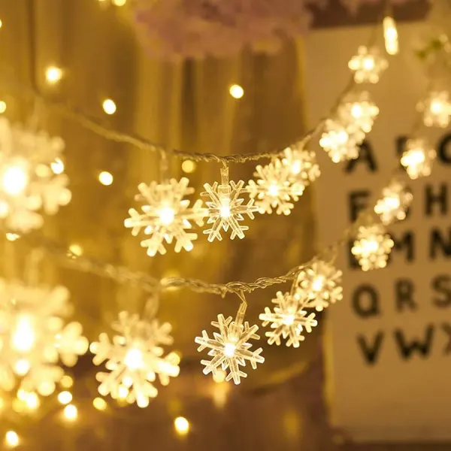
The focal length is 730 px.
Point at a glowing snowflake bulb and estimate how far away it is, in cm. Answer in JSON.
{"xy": [230, 346], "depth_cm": 41.1}
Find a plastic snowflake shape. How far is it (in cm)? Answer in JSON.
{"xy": [134, 358], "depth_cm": 38.4}
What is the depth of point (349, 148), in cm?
50.6
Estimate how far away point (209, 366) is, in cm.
40.7
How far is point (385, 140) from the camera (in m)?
0.61
